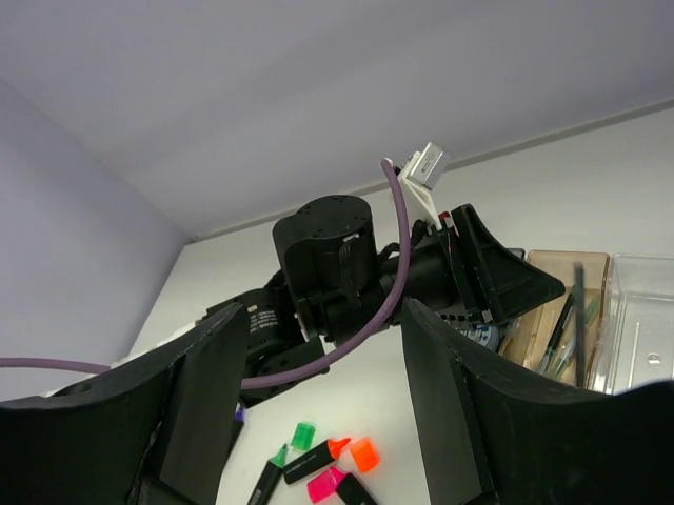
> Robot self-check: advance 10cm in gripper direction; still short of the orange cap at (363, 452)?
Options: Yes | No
No
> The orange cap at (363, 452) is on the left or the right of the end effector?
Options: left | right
right
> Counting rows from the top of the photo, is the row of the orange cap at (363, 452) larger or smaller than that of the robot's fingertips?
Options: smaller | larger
larger
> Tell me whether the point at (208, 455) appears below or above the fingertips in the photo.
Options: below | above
below
